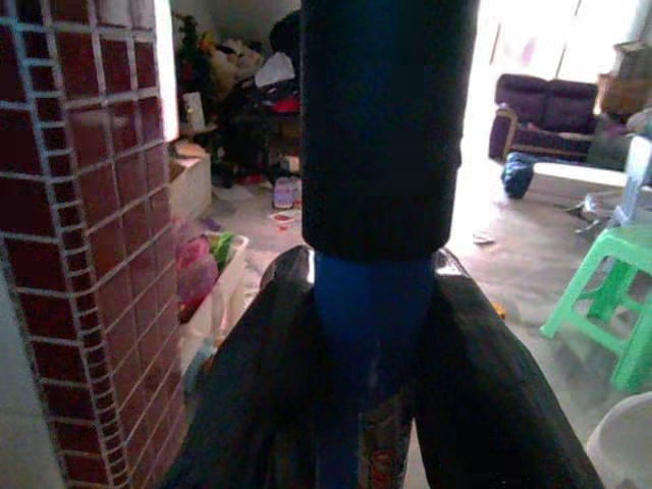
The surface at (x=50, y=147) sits 286 millimetres from the camera.
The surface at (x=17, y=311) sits 351 millimetres from the camera.
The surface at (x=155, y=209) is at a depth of 451 millimetres.
